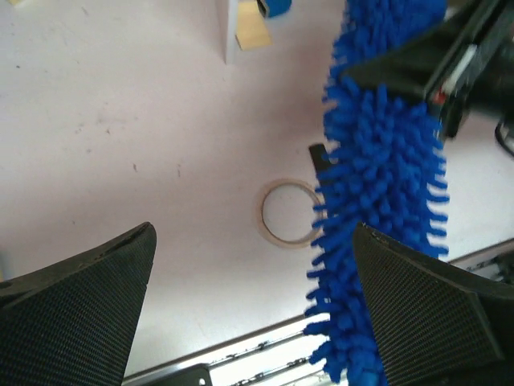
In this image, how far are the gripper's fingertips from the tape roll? 0.268 metres
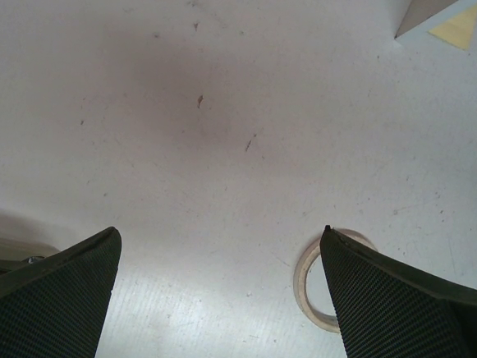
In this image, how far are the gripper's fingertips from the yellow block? 0.343 metres
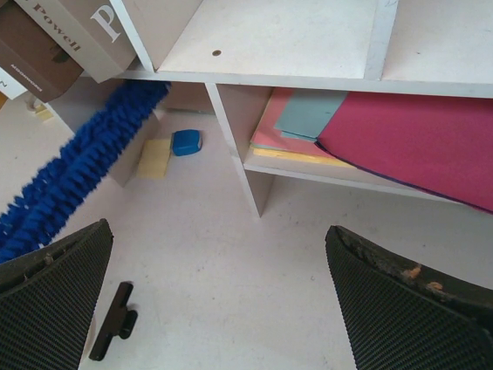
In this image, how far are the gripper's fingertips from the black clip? 0.353 metres
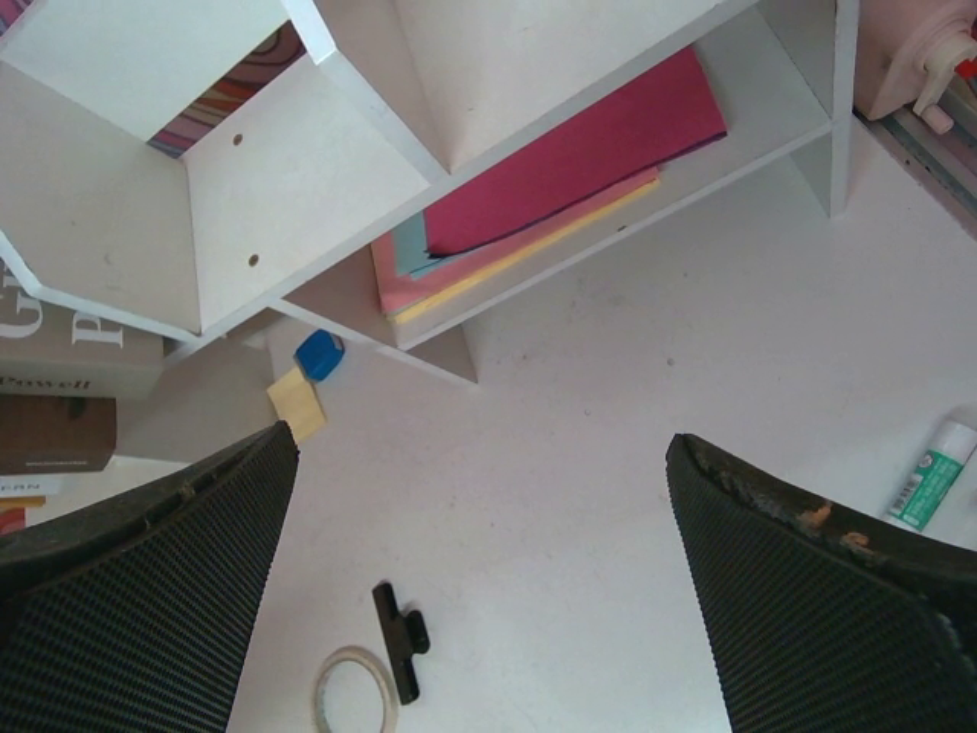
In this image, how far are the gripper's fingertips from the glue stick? 0.357 metres
